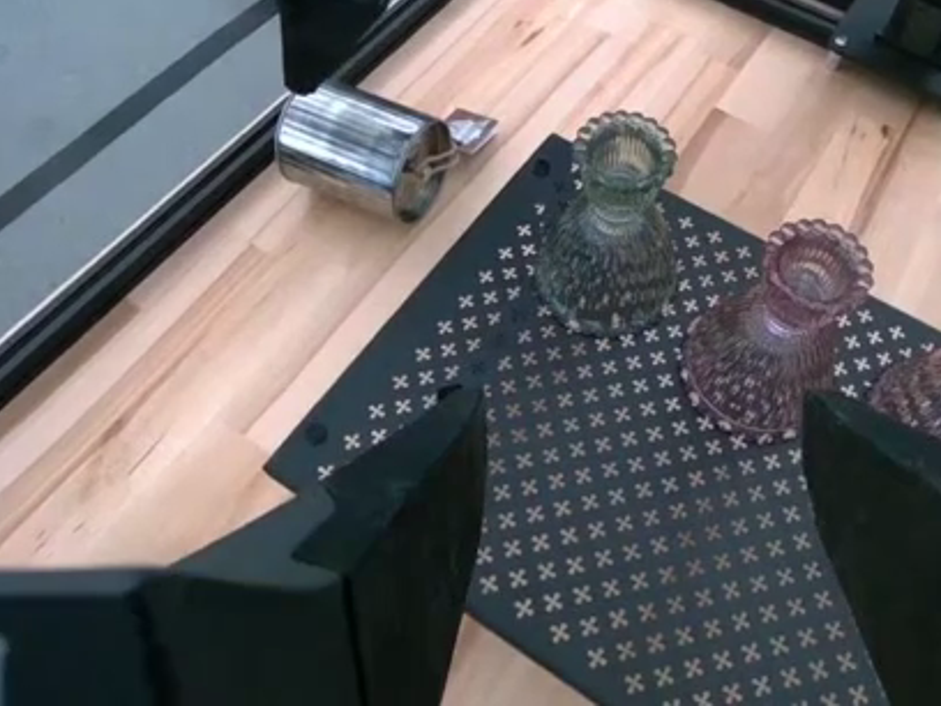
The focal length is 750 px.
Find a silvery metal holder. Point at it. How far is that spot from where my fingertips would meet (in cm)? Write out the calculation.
Where the fingertips would meet: at (652, 428), depth ≈ 11.0 cm
Silvery metal holder: at (370, 151), depth ≈ 47.7 cm
Ahead = object depth - fingertip depth = 47.7 - 11.0 = 36.7 cm
Right of the fingertips ≈ -14.6 cm
Down from the fingertips ≈ -11.3 cm
Distance = √(ahead² + right² + down²) = √(36.7² + (-14.6)² + (-11.3)²) = 41.1 cm
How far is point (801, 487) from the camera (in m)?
0.309
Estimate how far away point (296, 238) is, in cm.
51.9
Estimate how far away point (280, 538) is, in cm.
6.3
